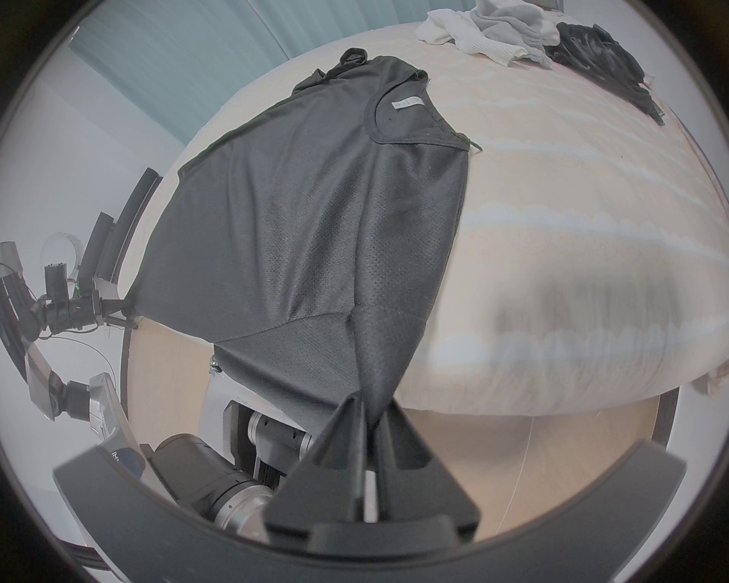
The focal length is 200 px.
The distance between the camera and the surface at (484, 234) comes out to 4.0 inches.
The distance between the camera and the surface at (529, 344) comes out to 3.2 inches.
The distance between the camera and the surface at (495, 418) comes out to 3.5 inches.
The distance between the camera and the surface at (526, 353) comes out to 3.2 inches.
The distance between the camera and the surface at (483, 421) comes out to 3.6 inches.
